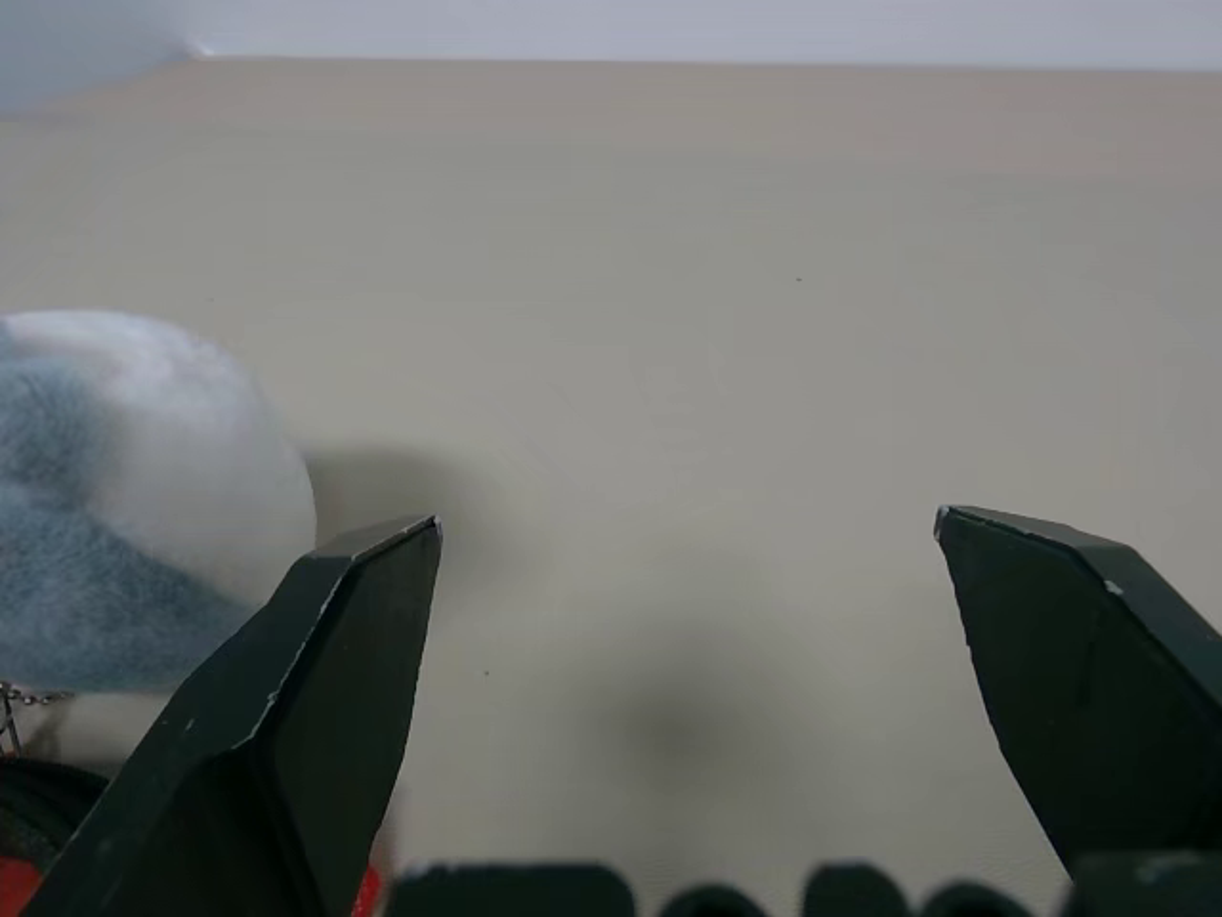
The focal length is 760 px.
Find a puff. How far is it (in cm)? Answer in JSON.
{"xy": [115, 497], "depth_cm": 11.6}
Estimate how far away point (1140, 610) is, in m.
0.067
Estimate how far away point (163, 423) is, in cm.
12.5
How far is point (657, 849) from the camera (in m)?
0.124
